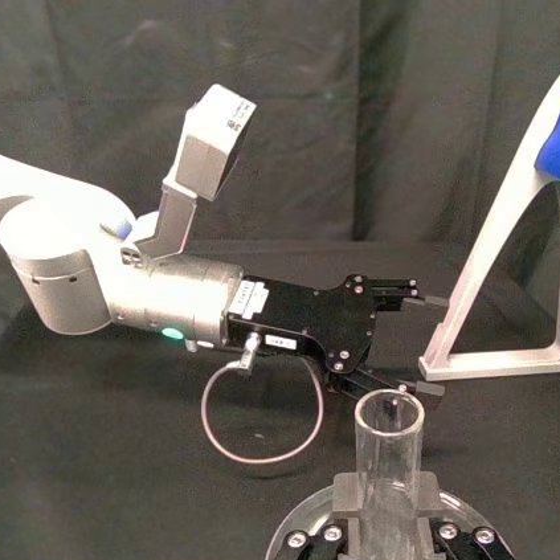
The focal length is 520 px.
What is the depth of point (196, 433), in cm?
41.1
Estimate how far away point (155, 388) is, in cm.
45.4
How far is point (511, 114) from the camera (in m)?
0.733
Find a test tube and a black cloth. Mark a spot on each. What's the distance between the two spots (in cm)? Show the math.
Test tube: pixel (389, 416), depth ~ 13.9 cm
Black cloth: pixel (86, 513), depth ~ 34.0 cm
Difference across the image ~ 20.9 cm
Depth difference = 34.0 - 13.9 = 20.1 cm
Total distance = sqrt(difference across the image**2 + depth difference**2) = sqrt(20.9**2 + 20.1**2) = 29.0 cm
